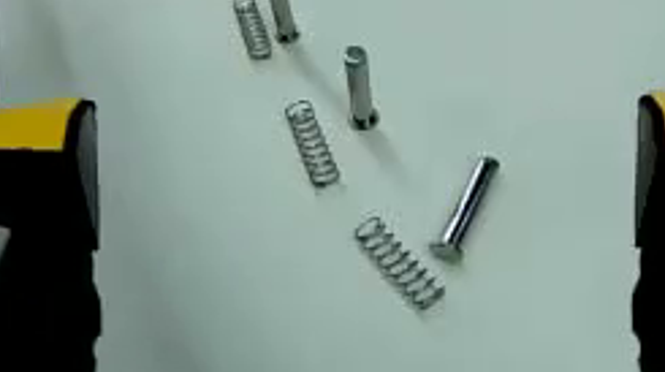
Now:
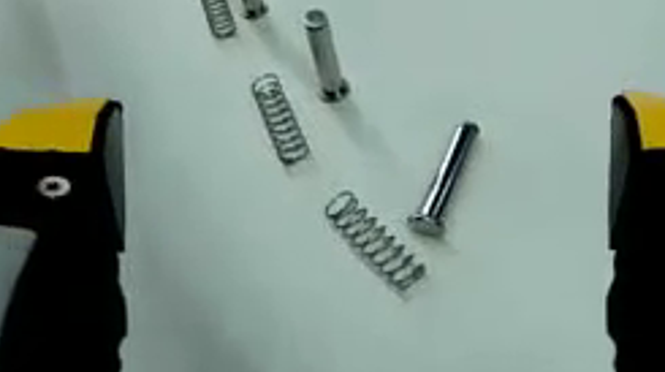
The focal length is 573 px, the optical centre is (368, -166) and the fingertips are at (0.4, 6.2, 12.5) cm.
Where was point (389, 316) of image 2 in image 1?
[410, 333]
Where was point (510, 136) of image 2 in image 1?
[529, 170]
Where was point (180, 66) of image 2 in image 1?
[213, 84]
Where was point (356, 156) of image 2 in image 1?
[384, 182]
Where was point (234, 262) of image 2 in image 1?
[264, 277]
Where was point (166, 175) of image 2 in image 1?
[197, 191]
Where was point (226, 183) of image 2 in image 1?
[258, 201]
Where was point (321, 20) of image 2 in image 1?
[360, 56]
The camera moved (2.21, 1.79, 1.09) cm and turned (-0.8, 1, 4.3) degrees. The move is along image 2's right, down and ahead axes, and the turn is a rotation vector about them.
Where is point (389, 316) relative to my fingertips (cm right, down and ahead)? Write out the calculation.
Match in image 1: (410, 333)
Lens distortion: too large to triangulate
Depth: about 16.8 cm
Right of the camera: about 0.8 cm
Down from the camera: about 19.2 cm
Offset = (right, down, depth) - fingertips = (0.8, 19.2, 16.8) - (0.4, 6.2, 12.5) = (0.4, 13.0, 4.3) cm
Would the fingertips close on that exact spot? no
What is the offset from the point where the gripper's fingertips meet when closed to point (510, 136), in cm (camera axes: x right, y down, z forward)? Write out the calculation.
Match in image 1: (529, 170)
Lens distortion: too large to triangulate
Depth: about 24.1 cm
Right of the camera: about 6.8 cm
Down from the camera: about 14.4 cm
Offset = (right, down, depth) - fingertips = (6.8, 14.4, 24.1) - (0.4, 6.2, 12.5) = (6.4, 8.2, 11.6) cm
Would the fingertips close on that exact spot? no
